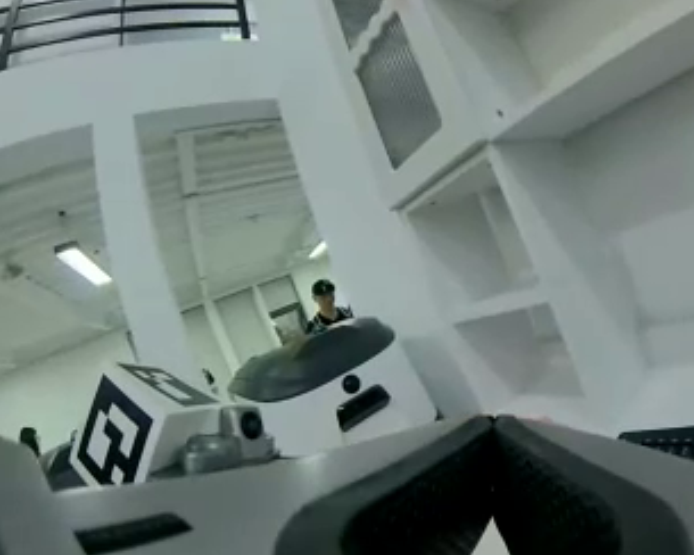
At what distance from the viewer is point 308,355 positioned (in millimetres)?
997

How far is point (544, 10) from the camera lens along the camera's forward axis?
0.478 meters

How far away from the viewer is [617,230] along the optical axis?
1.630 feet

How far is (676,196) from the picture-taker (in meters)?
0.378

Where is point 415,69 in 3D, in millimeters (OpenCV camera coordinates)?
(97, -370, 554)

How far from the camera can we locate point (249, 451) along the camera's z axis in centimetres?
19.9

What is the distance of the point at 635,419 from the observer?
1.280 ft

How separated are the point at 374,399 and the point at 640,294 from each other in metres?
0.750

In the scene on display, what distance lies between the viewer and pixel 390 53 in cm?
60.1

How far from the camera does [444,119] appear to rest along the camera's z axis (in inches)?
19.75

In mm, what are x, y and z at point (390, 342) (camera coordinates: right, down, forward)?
(124, 198, 1058)

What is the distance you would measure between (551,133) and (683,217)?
28.1cm

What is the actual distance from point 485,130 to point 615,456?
0.483m

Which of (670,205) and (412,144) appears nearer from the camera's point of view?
(670,205)

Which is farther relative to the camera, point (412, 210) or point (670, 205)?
point (412, 210)

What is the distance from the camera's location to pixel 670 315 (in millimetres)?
438

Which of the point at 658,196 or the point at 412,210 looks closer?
the point at 658,196

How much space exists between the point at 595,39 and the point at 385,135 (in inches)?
17.66

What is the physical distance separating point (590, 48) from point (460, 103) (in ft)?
0.941

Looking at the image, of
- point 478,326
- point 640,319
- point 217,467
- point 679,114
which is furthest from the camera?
point 478,326

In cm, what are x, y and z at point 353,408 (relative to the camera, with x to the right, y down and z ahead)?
(0.5, 35.8, 96.0)

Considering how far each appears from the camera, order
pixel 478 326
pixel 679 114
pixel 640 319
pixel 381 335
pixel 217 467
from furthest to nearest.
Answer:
1. pixel 381 335
2. pixel 478 326
3. pixel 640 319
4. pixel 679 114
5. pixel 217 467

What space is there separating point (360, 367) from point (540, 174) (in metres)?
0.719
